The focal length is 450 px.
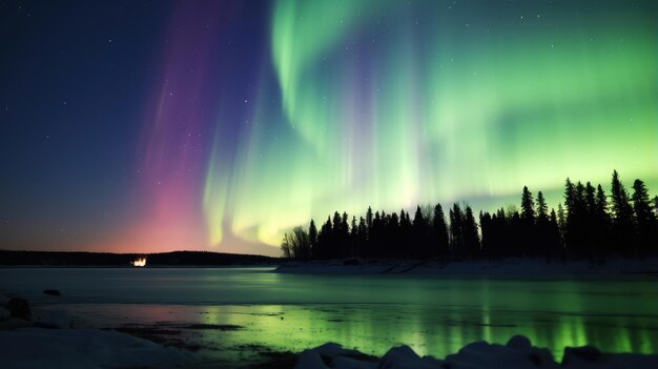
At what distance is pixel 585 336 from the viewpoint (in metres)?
15.1

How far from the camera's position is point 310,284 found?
54156 millimetres

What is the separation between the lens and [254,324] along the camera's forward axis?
1822 centimetres

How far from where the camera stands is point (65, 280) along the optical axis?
2697 inches

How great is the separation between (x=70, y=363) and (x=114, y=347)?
193 centimetres

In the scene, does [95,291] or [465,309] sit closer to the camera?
[465,309]

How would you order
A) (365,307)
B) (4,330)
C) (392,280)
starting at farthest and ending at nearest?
(392,280) > (365,307) > (4,330)

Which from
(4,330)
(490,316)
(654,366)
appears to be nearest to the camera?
(654,366)

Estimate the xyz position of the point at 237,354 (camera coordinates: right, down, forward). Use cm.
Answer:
(-249, 461, 1205)

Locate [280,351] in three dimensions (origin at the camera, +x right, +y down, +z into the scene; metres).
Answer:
(-1.39, 4.74, 12.62)

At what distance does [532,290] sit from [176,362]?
33925mm

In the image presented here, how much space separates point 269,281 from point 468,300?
40.6 meters

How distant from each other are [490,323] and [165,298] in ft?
79.2

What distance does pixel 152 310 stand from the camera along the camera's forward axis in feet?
79.3

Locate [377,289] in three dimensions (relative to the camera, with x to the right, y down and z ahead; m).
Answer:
(4.63, 9.96, 42.19)

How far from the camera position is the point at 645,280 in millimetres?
51656

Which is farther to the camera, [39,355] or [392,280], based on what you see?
[392,280]

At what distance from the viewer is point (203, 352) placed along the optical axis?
40.5 feet

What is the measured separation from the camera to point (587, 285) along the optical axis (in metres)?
44.2

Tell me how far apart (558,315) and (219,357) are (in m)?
16.3

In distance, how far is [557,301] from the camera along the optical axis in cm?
2783

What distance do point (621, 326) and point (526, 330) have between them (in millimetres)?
4051

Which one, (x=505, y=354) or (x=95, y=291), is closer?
(x=505, y=354)
